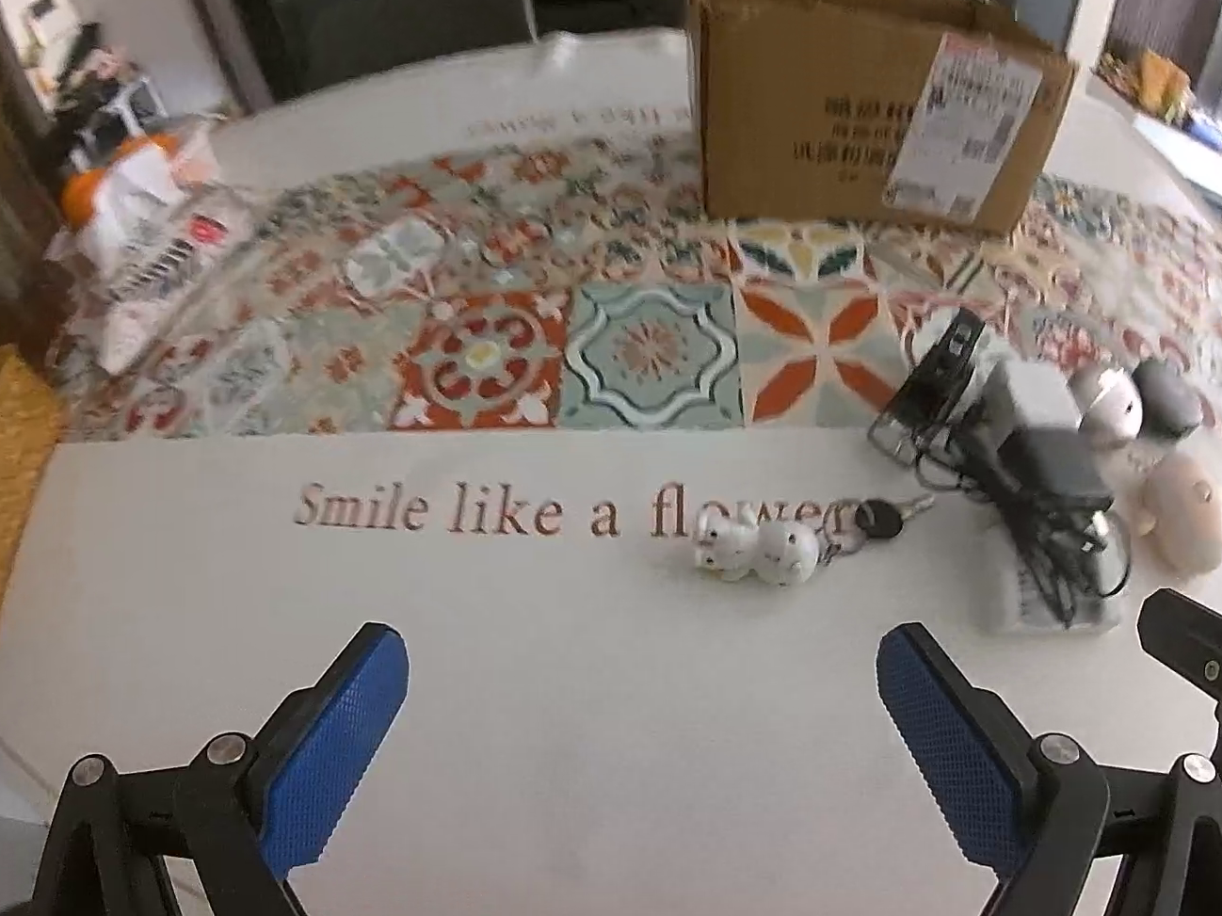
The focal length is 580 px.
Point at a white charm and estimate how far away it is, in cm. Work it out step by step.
Location: (777, 550)
Edges: (693, 537), (821, 549)
Size in the image = sqrt((821 - 693)^2 + (549 - 537)^2) = 129 px
Physical size ≈ 5.2 cm
Depth = focal length * physical size / size in the image = 580 * 5.2 / 129 = 23.4 cm
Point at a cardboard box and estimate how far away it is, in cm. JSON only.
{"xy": [849, 91], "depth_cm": 26.3}
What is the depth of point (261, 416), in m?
0.306
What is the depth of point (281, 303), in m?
0.359
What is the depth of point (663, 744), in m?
0.209
